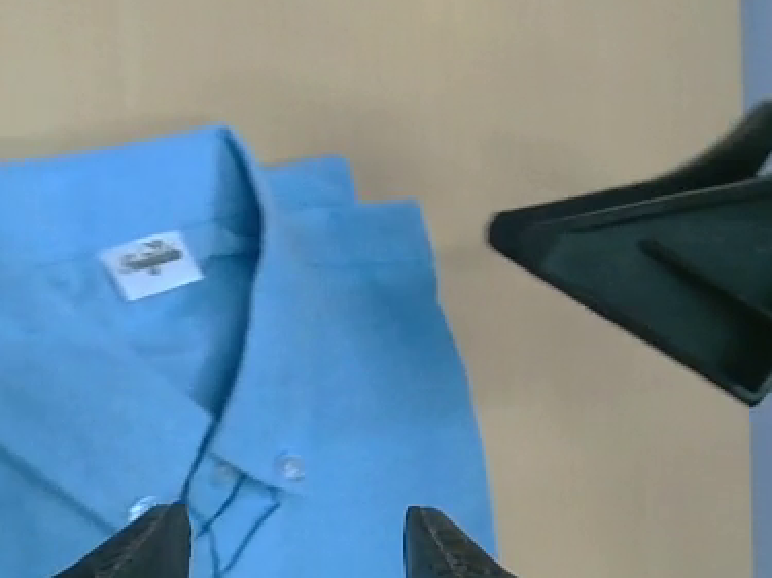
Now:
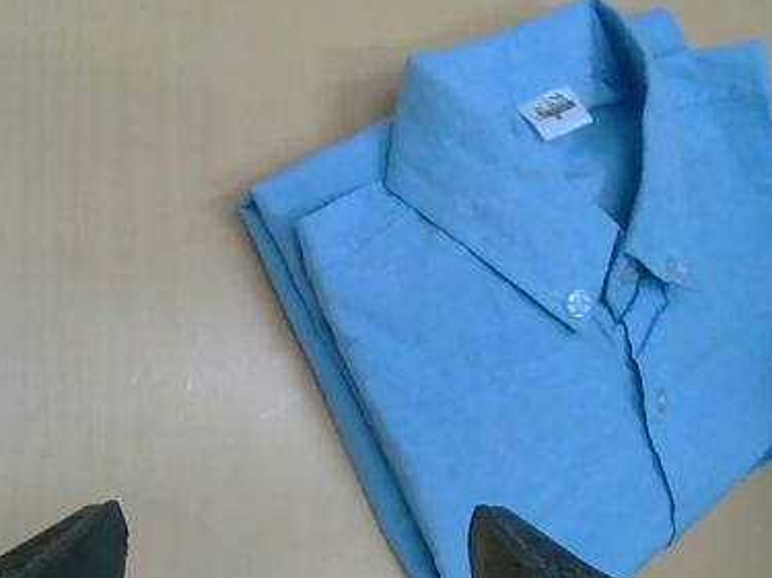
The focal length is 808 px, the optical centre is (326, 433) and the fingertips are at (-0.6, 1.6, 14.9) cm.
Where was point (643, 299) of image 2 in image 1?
[242, 501]
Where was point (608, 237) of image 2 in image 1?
[195, 431]
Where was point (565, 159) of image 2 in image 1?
[157, 325]
